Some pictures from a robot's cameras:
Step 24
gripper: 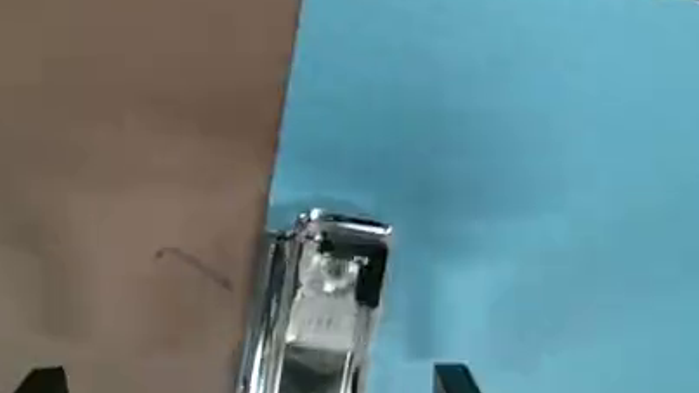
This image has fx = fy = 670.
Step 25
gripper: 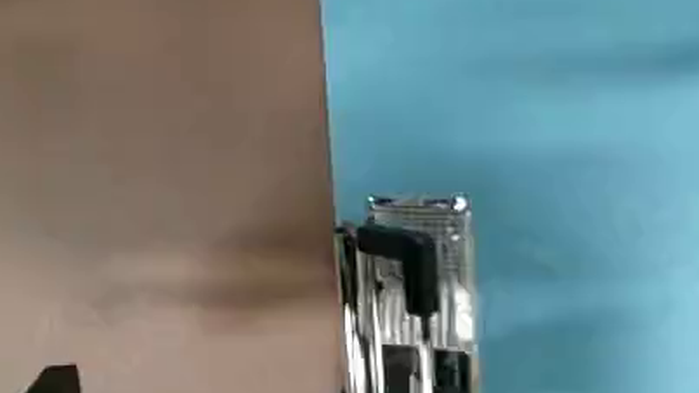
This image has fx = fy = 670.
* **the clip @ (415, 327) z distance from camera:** 0.145 metres
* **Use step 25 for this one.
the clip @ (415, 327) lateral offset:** 0.035 metres right
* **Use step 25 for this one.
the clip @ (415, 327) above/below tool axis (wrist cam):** 0.015 metres up
